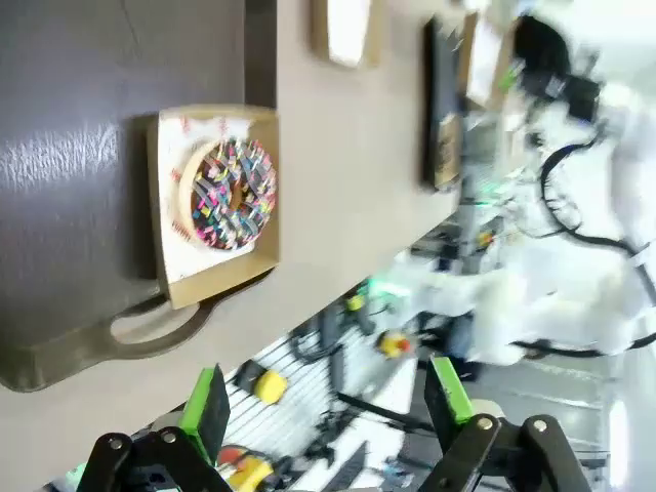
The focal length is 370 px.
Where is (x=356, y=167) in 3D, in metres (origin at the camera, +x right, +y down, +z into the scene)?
(0.041, -0.121, 0.530)

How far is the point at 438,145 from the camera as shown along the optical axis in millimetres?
723

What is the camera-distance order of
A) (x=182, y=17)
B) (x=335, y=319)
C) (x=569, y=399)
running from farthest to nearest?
(x=569, y=399)
(x=335, y=319)
(x=182, y=17)

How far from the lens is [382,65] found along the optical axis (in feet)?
1.768

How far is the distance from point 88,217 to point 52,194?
0.110 ft

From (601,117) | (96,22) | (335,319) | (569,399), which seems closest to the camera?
(96,22)

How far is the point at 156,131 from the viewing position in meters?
0.229

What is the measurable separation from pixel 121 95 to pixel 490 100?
53.1cm

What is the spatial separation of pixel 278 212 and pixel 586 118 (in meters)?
0.505

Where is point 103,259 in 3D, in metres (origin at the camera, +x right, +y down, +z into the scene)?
(-0.165, 0.006, 0.238)

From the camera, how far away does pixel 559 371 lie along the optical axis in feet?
13.223

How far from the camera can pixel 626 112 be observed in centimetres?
42.3

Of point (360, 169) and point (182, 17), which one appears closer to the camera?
point (182, 17)

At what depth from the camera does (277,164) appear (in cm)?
34.0

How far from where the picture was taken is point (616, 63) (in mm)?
2814

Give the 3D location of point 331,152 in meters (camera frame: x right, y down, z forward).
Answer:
(0.005, -0.127, 0.468)

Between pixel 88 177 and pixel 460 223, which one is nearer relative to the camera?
pixel 88 177

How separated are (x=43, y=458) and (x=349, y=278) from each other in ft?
1.559

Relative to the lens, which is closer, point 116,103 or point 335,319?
point 116,103

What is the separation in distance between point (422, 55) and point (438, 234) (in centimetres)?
210.9

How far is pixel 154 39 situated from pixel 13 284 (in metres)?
0.205

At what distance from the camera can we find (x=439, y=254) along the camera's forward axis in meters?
2.581

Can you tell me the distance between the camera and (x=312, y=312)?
50.1cm
